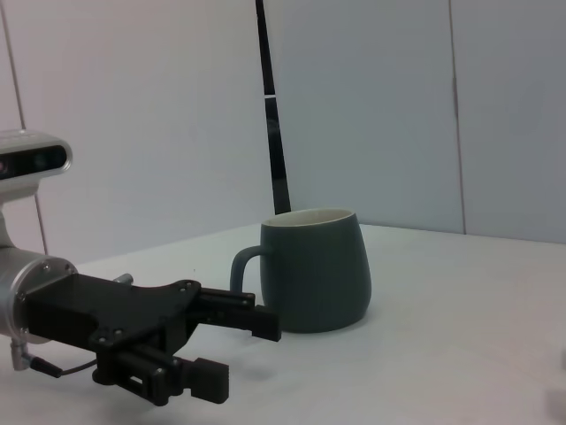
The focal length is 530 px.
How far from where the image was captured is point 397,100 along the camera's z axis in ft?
2.373

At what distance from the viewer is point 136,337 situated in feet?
0.947

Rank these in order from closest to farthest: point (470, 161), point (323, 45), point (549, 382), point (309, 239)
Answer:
point (549, 382), point (309, 239), point (470, 161), point (323, 45)

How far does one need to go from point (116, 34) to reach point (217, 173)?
10.27 inches

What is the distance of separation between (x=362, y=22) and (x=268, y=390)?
22.18 inches

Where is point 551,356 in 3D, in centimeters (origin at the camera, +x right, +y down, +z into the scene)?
(16.3, 8.8, 33.5)

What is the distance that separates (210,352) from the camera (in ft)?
1.337

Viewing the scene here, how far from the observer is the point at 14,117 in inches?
28.35

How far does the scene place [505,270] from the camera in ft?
1.706

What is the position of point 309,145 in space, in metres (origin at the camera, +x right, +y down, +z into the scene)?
(0.035, -0.112, 0.884)

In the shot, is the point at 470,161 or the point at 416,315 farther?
the point at 470,161

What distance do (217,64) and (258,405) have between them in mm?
689

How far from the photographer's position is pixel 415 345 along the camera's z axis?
0.375 metres

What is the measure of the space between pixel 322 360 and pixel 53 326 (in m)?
0.172

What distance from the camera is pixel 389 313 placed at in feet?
1.443

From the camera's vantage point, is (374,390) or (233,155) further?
(233,155)

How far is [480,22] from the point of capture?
0.606m

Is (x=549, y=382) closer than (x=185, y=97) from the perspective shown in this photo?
Yes

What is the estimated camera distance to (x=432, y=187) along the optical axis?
2.329 ft

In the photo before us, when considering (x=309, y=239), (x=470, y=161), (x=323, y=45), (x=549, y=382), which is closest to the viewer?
(x=549, y=382)

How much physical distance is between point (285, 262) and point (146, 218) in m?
0.471

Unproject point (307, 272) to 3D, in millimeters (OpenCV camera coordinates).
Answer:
(14, 46, 416)

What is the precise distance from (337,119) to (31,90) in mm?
433
